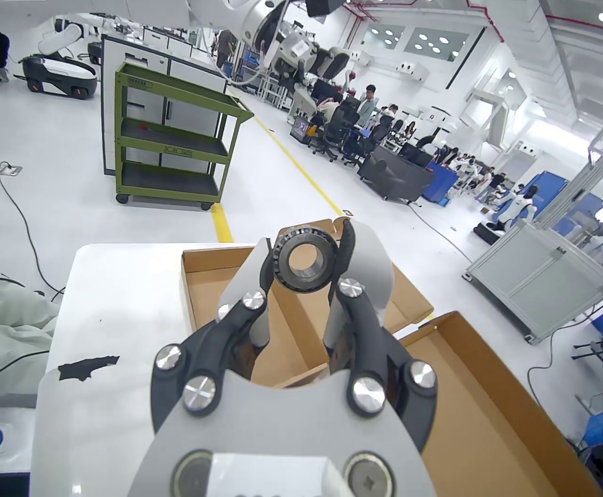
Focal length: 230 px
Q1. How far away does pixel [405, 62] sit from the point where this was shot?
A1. 5.47 m.

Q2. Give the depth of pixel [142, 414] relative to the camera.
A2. 0.32 m.

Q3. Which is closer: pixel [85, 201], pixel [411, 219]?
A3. Pixel [85, 201].

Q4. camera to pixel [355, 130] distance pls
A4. 3.88 m.

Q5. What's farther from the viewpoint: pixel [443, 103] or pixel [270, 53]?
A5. Pixel [443, 103].

